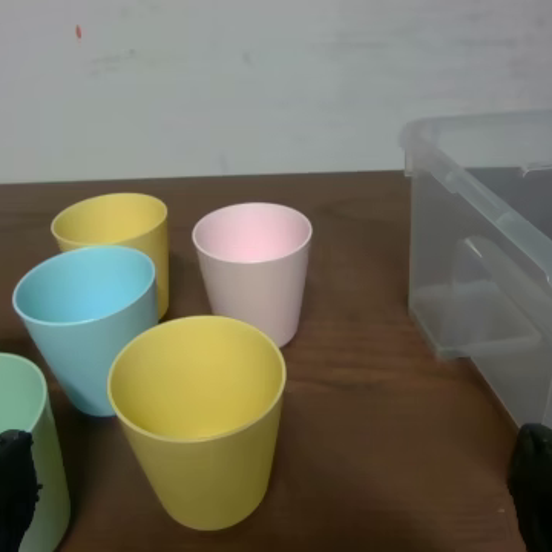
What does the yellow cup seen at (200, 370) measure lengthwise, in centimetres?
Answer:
My estimate is 9.7 centimetres.
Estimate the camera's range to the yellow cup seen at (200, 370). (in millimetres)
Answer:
Roughly 252 millimetres from the viewpoint.
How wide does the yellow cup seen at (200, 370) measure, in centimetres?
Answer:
About 6.8 centimetres.
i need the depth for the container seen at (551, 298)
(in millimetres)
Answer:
Estimated at 189 millimetres.
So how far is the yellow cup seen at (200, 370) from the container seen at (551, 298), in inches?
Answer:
Looks like 6.3 inches.
